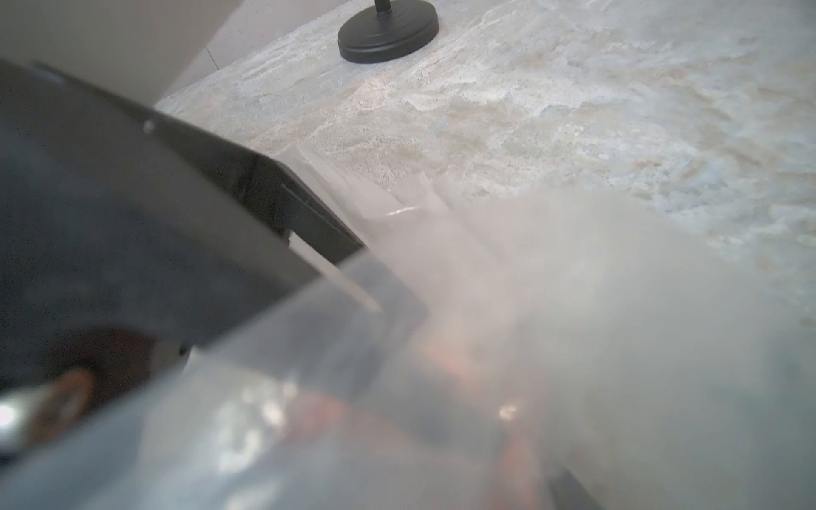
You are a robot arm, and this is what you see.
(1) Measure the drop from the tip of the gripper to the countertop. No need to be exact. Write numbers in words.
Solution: Three centimetres.
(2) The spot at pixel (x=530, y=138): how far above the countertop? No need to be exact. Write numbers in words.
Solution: Zero centimetres.
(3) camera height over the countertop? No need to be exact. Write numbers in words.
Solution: Thirteen centimetres.
